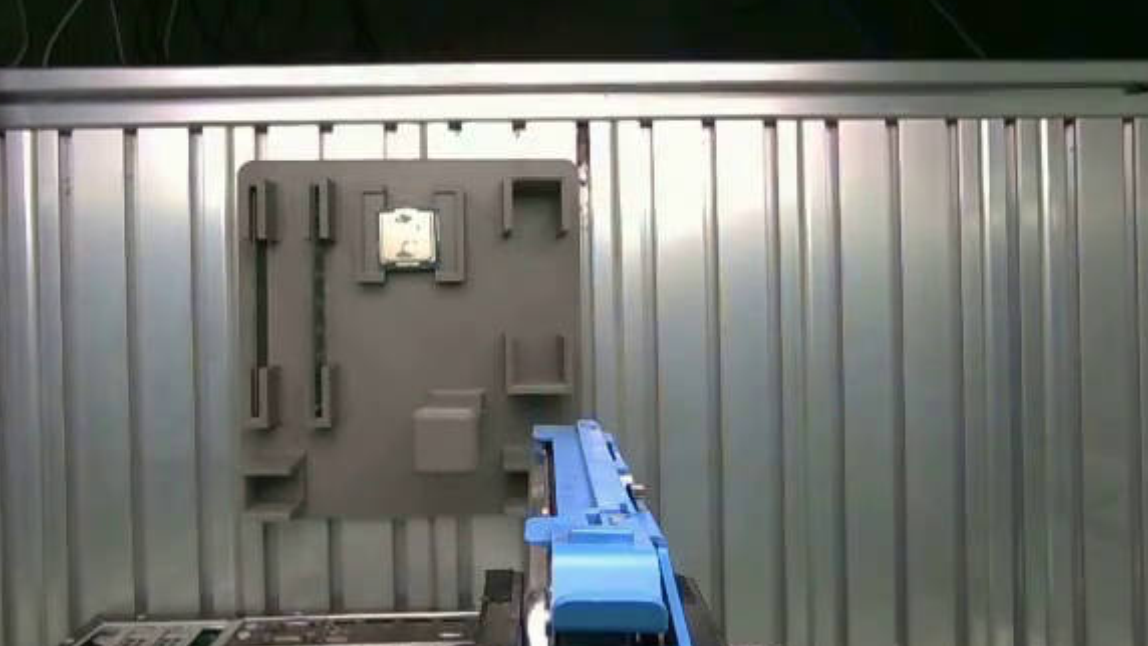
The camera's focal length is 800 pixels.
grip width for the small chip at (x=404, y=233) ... 3 centimetres.
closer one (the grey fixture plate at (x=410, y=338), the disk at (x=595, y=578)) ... The disk.
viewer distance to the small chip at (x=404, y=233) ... 47 centimetres.
